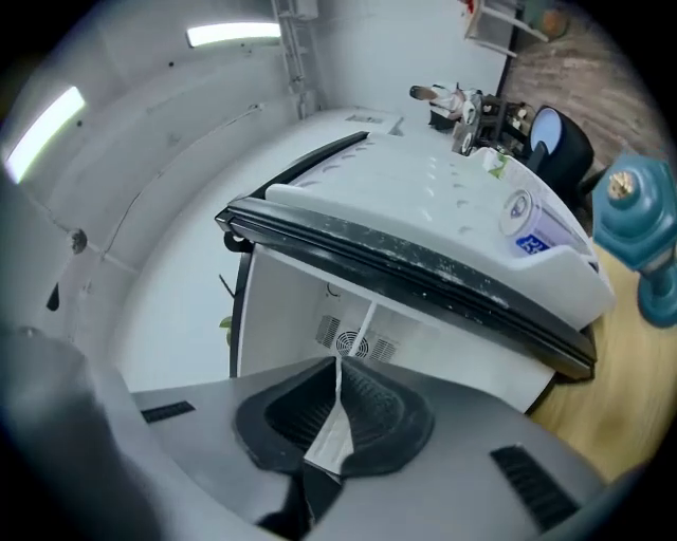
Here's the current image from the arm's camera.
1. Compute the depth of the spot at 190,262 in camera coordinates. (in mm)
The spot at 190,262 sits about 713 mm away.
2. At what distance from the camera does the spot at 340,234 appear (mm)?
Roughly 97 mm.
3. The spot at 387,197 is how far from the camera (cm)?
Looks like 14.9 cm.
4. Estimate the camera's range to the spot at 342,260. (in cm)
Looks like 10.1 cm.
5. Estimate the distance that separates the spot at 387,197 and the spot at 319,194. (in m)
I get 0.074 m.
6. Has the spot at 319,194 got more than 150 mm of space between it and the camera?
nope
